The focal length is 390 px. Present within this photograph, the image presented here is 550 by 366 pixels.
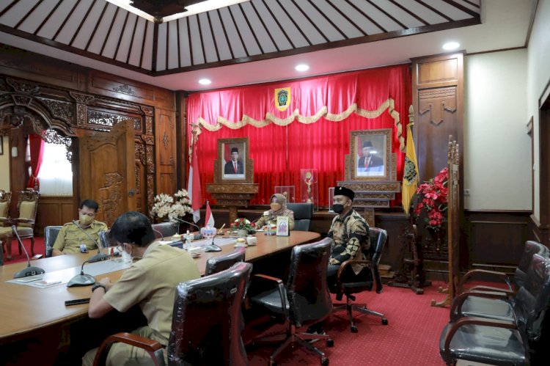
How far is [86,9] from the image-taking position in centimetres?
420

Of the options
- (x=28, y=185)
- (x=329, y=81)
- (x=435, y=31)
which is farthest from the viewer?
(x=28, y=185)

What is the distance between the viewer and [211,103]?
22.6ft

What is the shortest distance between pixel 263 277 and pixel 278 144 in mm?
3820

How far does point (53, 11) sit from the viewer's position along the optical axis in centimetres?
409

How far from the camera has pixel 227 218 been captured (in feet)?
21.6

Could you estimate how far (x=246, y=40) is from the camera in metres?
4.95

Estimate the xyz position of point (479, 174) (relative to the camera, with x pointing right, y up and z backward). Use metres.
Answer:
(2.70, 0.11, -5.13)

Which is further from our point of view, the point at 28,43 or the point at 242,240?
the point at 28,43

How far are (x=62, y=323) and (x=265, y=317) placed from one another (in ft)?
7.97

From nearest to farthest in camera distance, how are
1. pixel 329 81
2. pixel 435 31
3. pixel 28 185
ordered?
1. pixel 435 31
2. pixel 329 81
3. pixel 28 185

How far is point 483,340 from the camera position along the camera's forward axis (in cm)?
213

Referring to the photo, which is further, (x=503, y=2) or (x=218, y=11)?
(x=218, y=11)

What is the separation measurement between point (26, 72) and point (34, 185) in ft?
16.1

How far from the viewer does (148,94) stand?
6512mm

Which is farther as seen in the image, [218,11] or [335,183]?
[335,183]

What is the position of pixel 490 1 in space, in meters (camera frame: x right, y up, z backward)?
(2.01, 1.70, -3.64)

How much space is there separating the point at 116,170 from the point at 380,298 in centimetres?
392

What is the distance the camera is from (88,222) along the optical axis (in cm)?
380

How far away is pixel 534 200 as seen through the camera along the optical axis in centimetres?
437

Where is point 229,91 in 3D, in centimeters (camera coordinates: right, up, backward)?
(-78, 159, -675)

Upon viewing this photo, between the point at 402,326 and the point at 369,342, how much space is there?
1.71 ft

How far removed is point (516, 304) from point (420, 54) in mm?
3700
